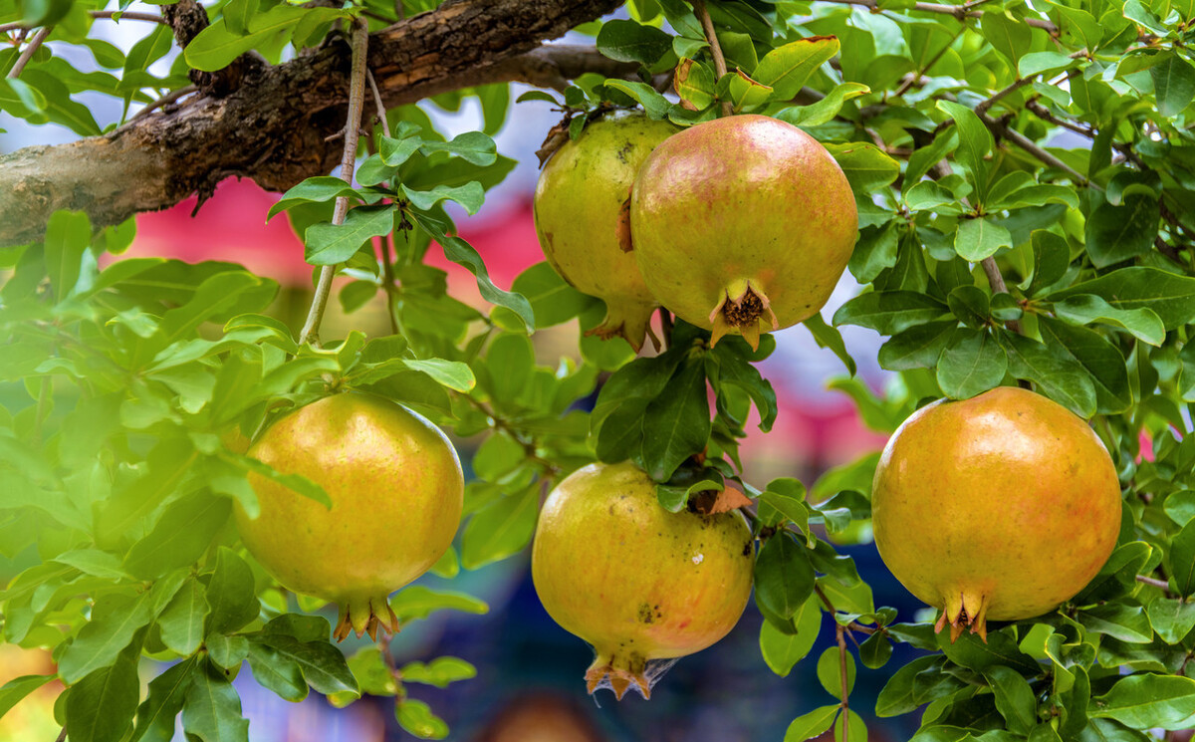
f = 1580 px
does the thin branch seen at <345, 175> sit further than 10 inches away from the lens
Write 1 for yes and 0 for no.
1
Estimate depth: the green leaf seen at <476, 268>. Tell me briefly.
Looks like 23.4 inches.
Estimate the distance from the camera to the pomegranate fruit seen at <996, 507>. Tell me briefly.
Around 22.1 inches.
The pomegranate fruit seen at <996, 507> to the green leaf seen at <476, 268>, how far? Tell me briefly.
~8.2 inches
The spot at pixel <969, 307> to the thin branch seen at <345, 175>, how far? Tell me briefly.
Somewhere around 9.5 inches.
Compute the depth of the spot at pixel <619, 324> in camera coordinates. Answer in a sentence.
Its depth is about 26.5 inches.
So how far is the spot at pixel <619, 324> from the spot at pixel <677, 564>? Tell me briefly.
Somewhere around 4.3 inches.
How far does the spot at pixel <677, 564> lie from the point of view of this shot? Answer in a sentence.
It's roughly 24.8 inches from the lens.
